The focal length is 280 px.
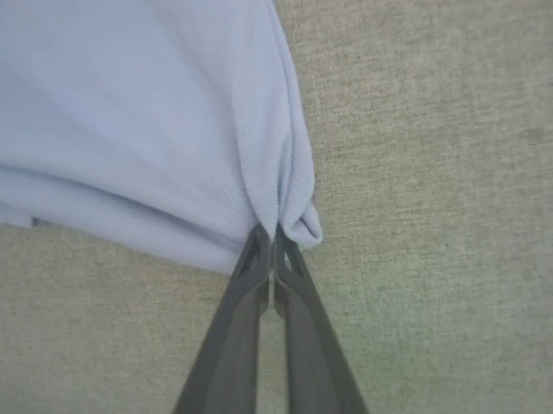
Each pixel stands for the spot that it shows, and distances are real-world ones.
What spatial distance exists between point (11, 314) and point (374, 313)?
171 millimetres

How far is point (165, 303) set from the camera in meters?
0.119

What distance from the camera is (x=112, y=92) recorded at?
0.103m

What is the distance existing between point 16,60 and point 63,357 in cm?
13.5

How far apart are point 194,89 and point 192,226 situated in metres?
0.050

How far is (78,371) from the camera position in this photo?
0.424 feet

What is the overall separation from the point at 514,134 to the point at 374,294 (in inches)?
2.85

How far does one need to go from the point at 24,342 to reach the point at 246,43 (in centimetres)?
17.4

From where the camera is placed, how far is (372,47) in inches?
3.92

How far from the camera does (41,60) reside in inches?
4.10

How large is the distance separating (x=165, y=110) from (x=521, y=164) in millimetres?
125

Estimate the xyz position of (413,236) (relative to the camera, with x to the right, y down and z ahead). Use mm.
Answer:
(49, 11, 104)

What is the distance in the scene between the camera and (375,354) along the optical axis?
11.1cm

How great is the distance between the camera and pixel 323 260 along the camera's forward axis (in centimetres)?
11.0

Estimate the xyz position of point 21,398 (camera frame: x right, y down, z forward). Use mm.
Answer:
(-134, 101, 136)

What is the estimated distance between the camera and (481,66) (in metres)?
0.096

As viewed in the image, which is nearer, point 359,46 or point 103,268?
point 359,46

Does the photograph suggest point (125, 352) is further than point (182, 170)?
Yes

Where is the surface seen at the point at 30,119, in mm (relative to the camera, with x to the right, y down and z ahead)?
(-97, -35, 104)

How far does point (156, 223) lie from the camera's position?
0.105 m

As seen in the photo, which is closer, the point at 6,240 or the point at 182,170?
the point at 182,170
